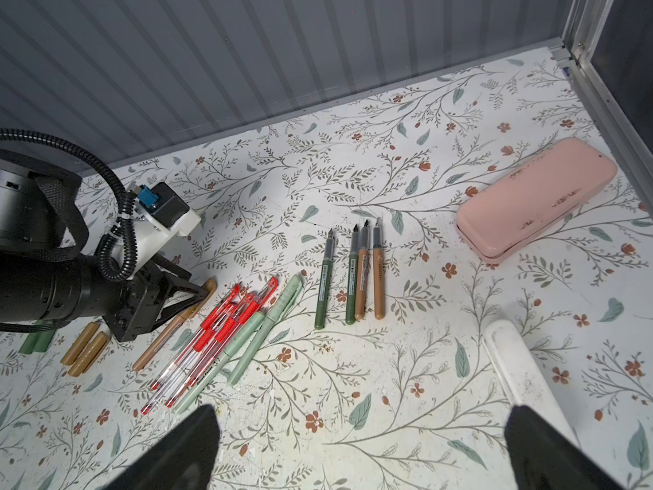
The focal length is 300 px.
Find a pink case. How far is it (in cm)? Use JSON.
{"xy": [506, 217], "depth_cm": 31.7}
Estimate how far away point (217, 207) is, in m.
0.483
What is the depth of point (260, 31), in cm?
45.3
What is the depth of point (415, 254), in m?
0.359
